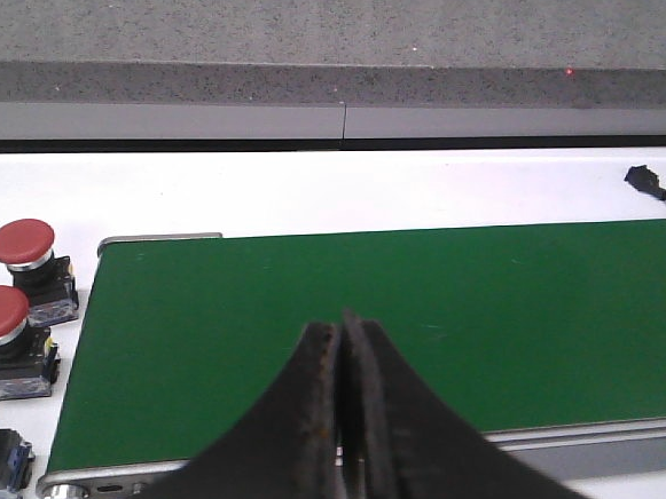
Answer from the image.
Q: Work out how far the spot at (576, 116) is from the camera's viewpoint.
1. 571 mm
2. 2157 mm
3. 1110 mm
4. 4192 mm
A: 1
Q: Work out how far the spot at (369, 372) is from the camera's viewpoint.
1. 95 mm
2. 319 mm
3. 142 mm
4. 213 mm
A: 1
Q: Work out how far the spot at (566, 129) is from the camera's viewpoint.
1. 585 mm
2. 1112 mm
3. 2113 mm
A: 1
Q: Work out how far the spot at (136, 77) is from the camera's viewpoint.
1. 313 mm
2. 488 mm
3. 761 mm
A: 2
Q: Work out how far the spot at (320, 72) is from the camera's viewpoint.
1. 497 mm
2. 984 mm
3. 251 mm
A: 1
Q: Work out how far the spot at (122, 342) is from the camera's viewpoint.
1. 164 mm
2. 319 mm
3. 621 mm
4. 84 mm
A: 2
